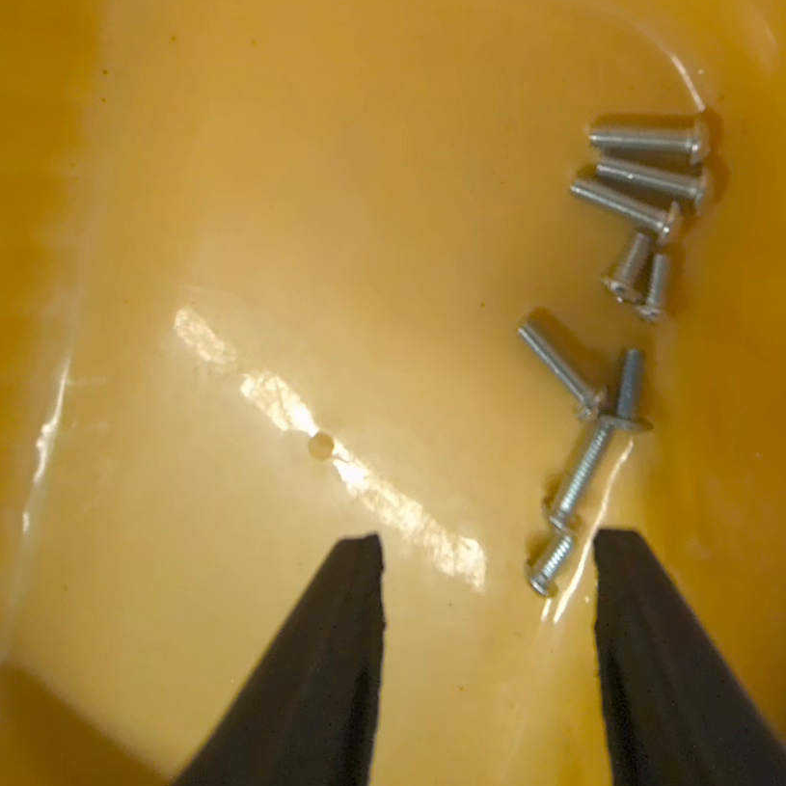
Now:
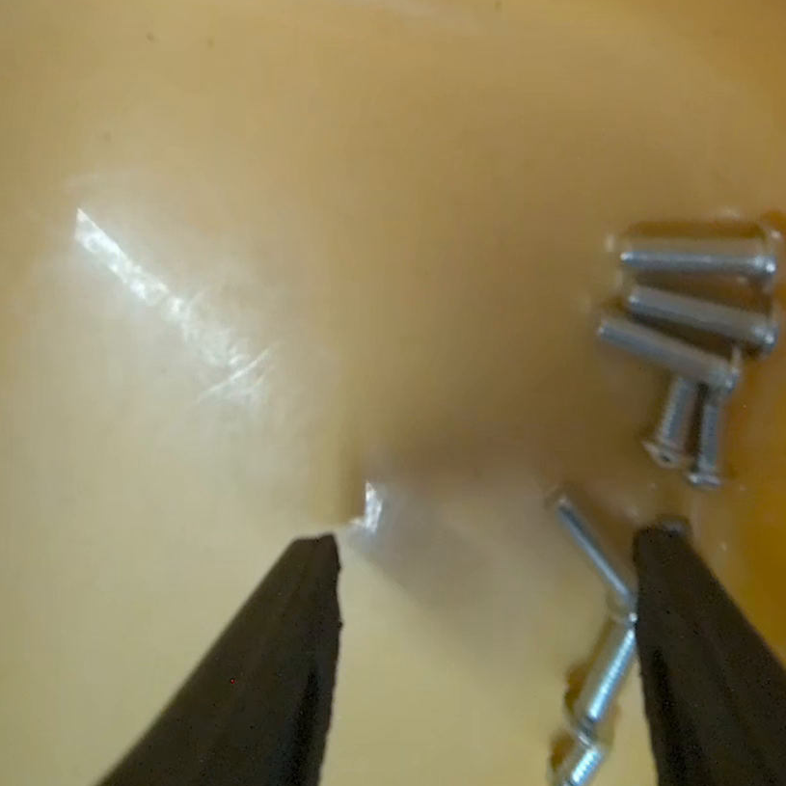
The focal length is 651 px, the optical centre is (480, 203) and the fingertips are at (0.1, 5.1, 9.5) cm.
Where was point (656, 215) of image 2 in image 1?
[618, 109]
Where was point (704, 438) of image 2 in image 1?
[654, 279]
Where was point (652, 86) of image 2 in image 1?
[606, 14]
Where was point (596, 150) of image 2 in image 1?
[572, 62]
